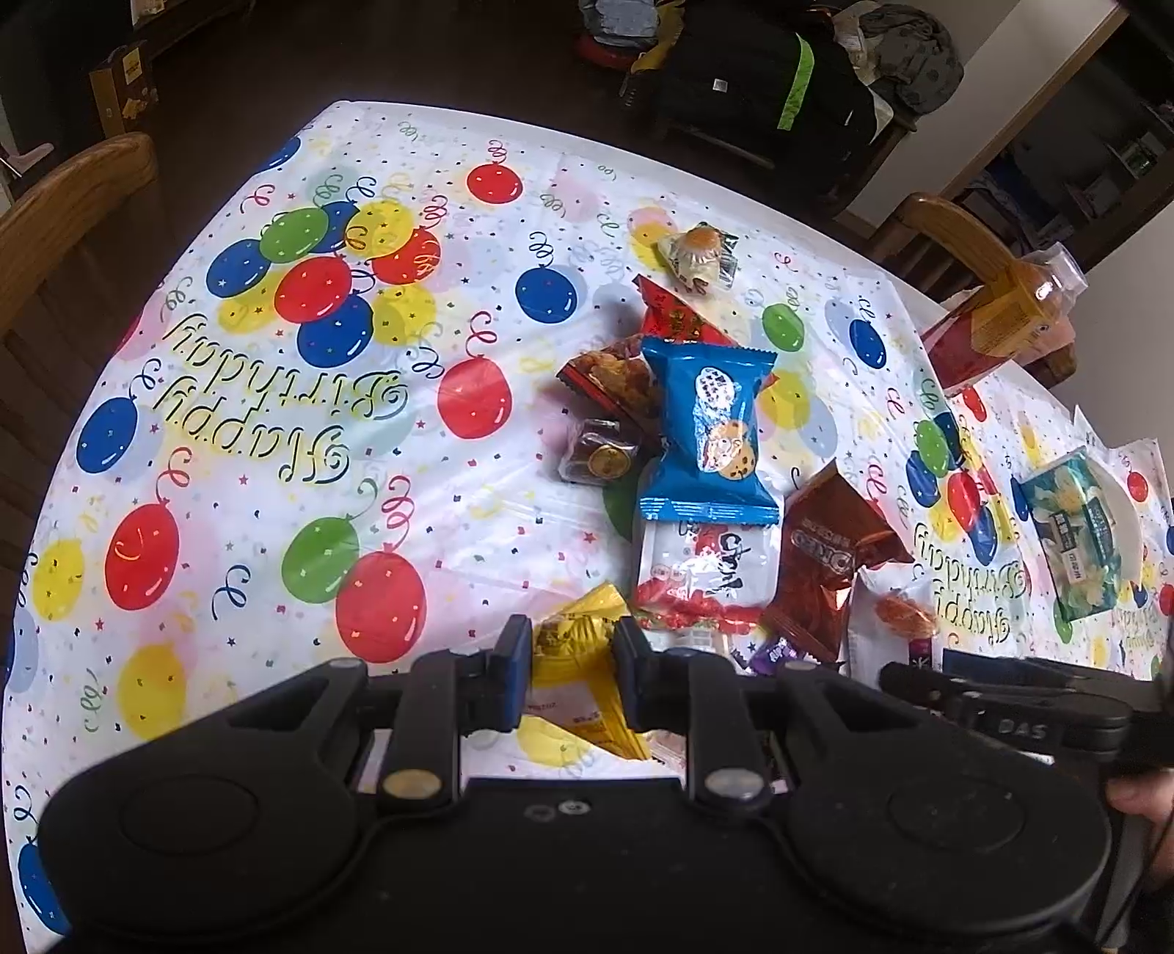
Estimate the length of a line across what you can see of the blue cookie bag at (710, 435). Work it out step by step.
Real size: about 8.1 cm
Opposite edges: (709, 522), (712, 345)
Apparent size = sqrt((712 - 709)^2 + (522 - 345)^2) = 177 px
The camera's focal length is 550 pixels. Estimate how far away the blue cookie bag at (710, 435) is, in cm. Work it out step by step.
Distance from the camera = focal length * real size / apparent size = 550 * 8.1 / 177 = 25.2 cm
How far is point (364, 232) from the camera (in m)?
0.297
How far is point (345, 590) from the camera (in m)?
0.228
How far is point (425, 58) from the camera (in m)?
1.509
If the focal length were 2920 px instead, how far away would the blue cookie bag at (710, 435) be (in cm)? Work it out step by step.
Distance from the camera = focal length * real size / apparent size = 2920 * 8.1 / 177 = 133.6 cm
